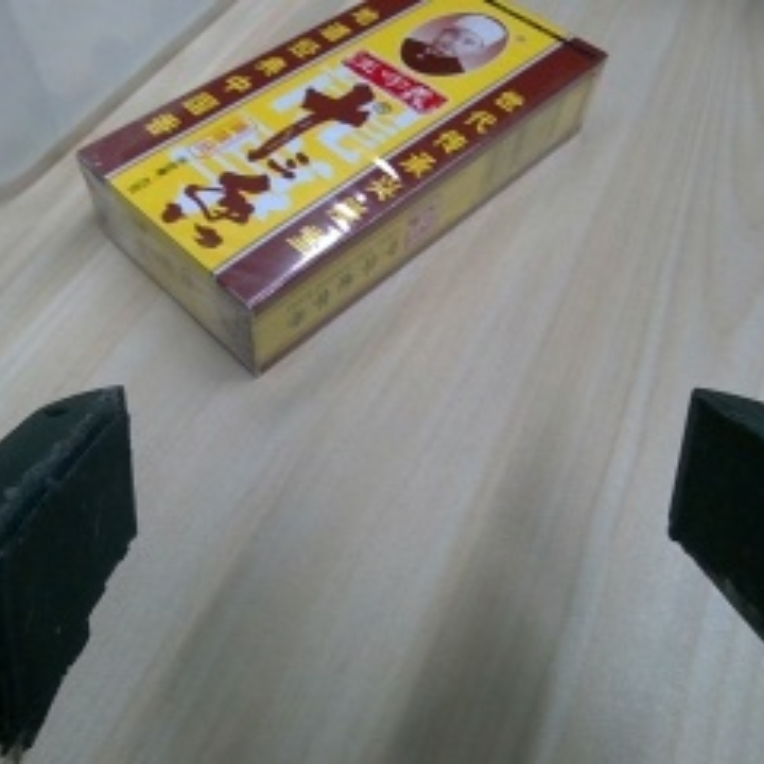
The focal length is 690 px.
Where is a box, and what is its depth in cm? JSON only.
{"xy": [291, 179], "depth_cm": 14.6}
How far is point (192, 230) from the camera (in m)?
0.14
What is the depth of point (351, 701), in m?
0.11
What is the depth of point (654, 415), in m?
0.15
